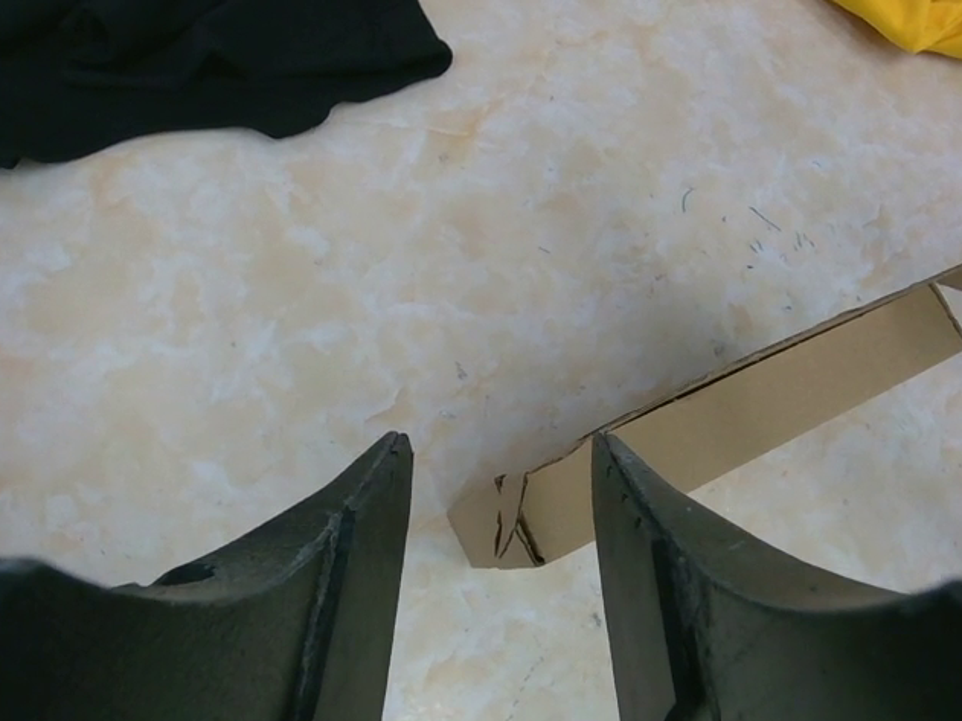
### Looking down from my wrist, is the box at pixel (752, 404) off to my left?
no

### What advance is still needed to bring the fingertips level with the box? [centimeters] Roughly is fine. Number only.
6

